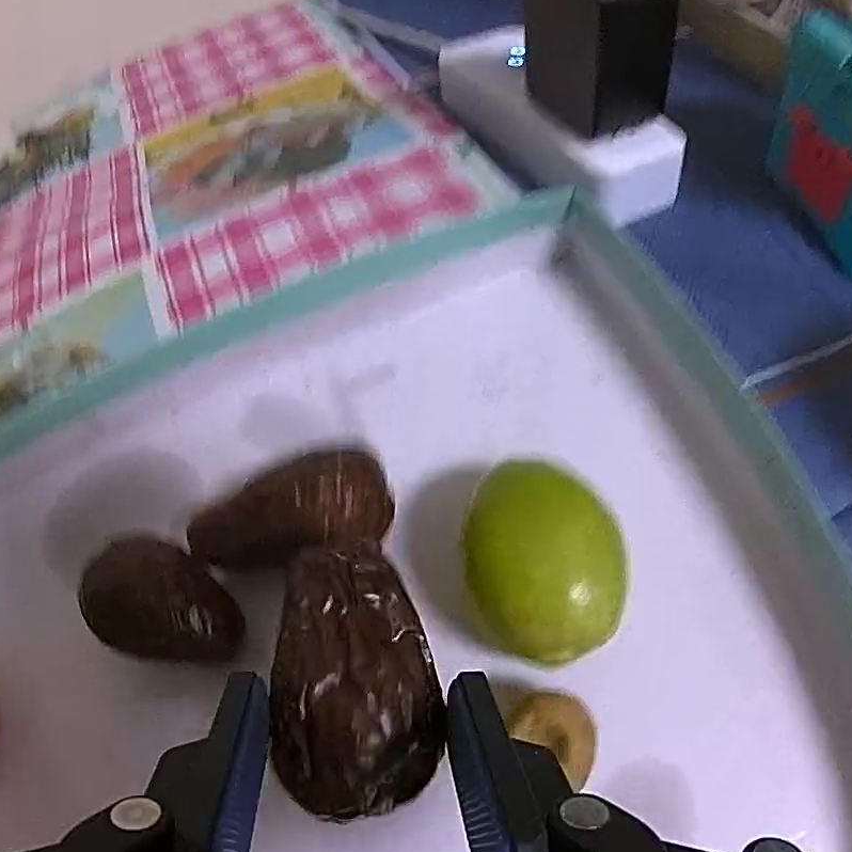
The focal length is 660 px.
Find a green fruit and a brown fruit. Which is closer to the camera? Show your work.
Green fruit: pixel (540, 543), depth: about 13.1 cm
Brown fruit: pixel (327, 495), depth: about 15.2 cm
Compare the depths: 13.1 < 15.2
Closer to the camera: green fruit
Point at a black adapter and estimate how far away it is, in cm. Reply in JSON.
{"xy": [599, 28], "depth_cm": 14.5}
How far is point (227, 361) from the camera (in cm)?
19.6
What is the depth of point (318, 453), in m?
0.16
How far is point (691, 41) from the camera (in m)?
0.26
